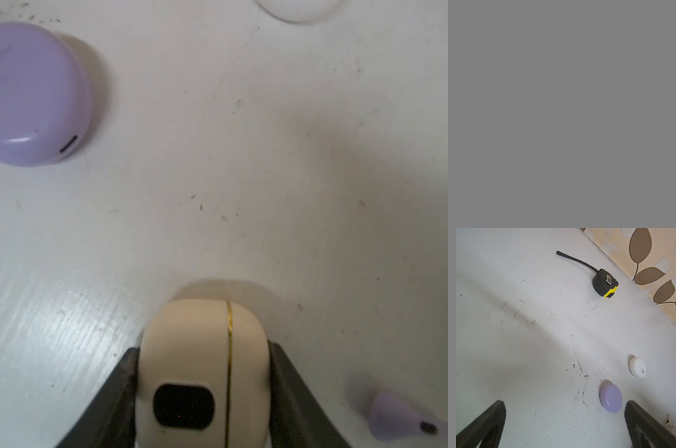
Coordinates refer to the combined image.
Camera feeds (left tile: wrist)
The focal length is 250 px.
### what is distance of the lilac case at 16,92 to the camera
Somewhere near 0.078 meters.

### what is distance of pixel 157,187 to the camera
Somewhere near 0.100 meters.

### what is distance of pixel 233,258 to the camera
Somewhere near 0.103 meters.

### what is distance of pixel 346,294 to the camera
Somewhere near 0.107 meters.

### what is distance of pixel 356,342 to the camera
Somewhere near 0.106 meters.

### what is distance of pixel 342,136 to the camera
Somewhere near 0.112 meters.

